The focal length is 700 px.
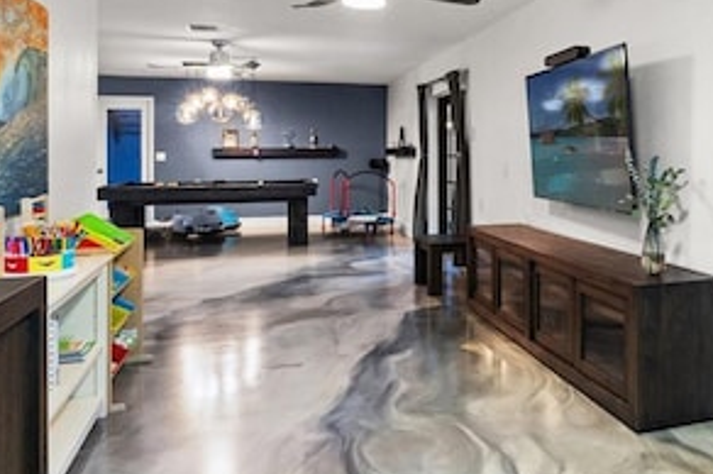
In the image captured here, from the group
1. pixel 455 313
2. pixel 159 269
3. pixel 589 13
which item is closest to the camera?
pixel 589 13

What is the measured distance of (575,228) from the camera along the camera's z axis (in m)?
4.78

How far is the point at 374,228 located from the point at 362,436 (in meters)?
7.14

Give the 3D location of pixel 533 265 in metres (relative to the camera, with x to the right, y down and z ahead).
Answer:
(1.10, 0.17, 4.25)

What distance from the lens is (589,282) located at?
3491 mm

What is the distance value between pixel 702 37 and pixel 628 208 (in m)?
1.01

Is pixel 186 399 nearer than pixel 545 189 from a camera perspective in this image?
Yes

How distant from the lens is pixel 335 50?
828 cm

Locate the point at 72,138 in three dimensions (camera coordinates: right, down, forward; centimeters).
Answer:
(-159, -61, 453)

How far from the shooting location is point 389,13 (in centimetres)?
607

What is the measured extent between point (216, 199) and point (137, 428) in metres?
5.89

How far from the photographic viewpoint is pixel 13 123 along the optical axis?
137 inches

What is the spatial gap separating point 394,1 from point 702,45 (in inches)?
117

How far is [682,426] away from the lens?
3.09 meters

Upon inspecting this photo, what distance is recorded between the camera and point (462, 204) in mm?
7549

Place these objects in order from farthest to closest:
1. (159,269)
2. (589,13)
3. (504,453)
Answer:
(159,269) → (589,13) → (504,453)

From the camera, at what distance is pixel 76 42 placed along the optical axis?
14.9 ft

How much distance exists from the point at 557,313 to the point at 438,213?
514 centimetres

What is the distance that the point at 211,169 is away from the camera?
39.5 feet

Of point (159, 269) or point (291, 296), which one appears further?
point (159, 269)

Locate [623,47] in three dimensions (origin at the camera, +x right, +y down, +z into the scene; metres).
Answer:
(1.42, -1.01, 3.47)

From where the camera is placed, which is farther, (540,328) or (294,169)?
(294,169)

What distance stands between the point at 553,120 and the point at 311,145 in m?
7.81
